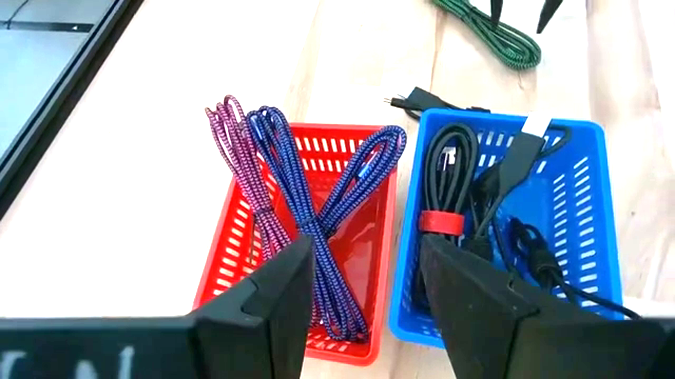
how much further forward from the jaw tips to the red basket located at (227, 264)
10 cm.

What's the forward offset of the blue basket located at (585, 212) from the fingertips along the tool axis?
10 cm.

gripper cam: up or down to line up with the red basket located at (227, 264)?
Down.

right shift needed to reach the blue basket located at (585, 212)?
Yes.

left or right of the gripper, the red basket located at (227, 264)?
Left.

